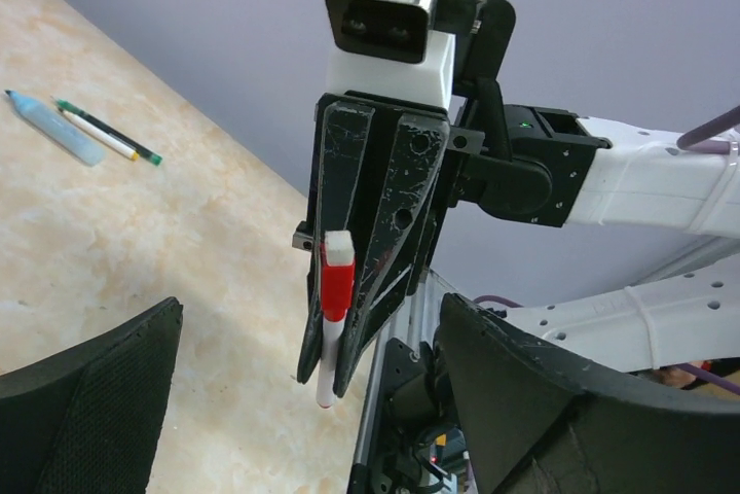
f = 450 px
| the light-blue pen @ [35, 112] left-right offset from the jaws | Left 26.5 cm |
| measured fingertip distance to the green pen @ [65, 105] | 43.4 cm |
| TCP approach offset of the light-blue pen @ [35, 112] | 28.5 cm |
